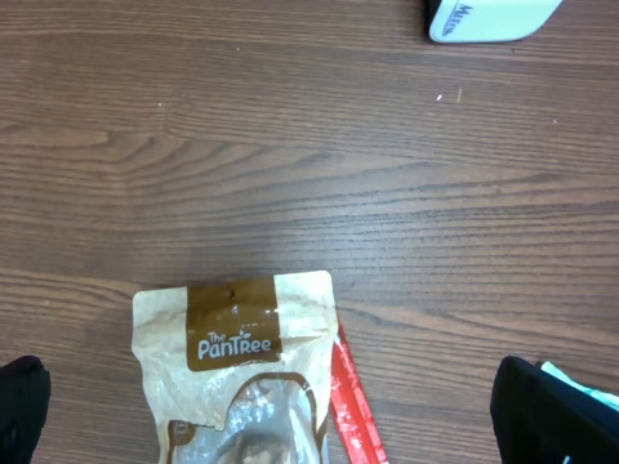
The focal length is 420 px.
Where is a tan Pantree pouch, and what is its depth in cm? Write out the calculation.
Pixel: (232, 342)
Opposite edges: (142, 367), (329, 367)
Size in the image = 329 − 142 = 187 px
Physical size ≈ 14.2 cm
Distance = focal length × physical size / size in the image = 420 × 14.2 / 187 = 31.9 cm
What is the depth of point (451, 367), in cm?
32.6
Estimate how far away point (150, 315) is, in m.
0.325
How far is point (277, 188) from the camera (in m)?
0.343
